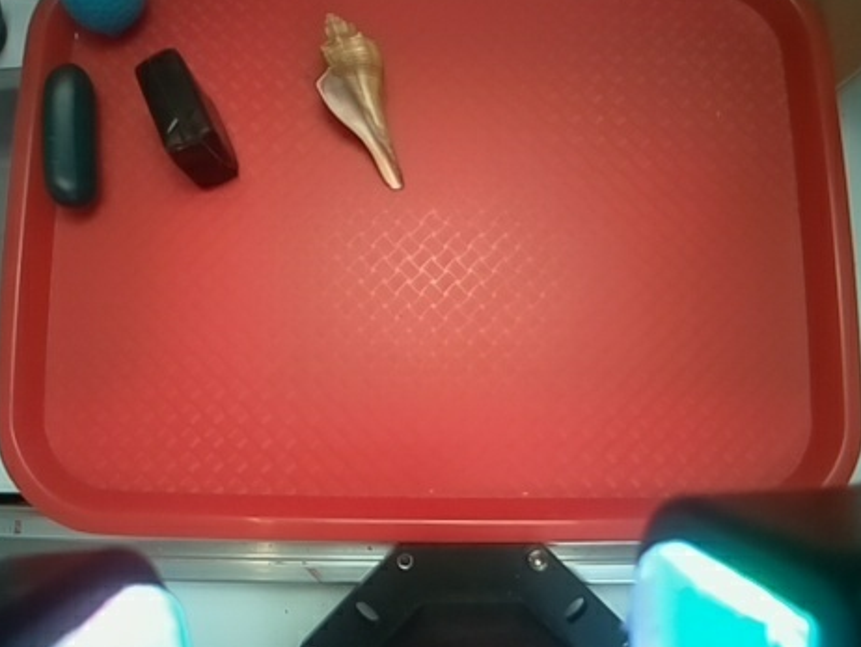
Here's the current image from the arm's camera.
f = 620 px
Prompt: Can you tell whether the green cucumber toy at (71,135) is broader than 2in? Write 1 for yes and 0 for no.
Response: 0

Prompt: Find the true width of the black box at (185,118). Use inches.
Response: 1.0

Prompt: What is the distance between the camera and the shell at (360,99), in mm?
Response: 283

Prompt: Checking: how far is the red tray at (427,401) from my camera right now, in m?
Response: 0.291

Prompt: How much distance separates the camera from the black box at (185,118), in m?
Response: 0.258

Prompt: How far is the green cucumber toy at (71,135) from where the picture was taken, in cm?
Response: 27.8

